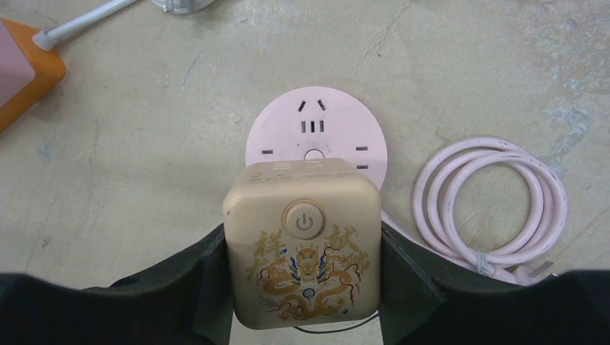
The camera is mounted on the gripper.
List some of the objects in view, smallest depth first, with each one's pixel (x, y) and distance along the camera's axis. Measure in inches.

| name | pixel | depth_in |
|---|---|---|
| pink round power strip | [313, 122] | 8.5 |
| pink coiled power cord | [437, 185] | 9.1 |

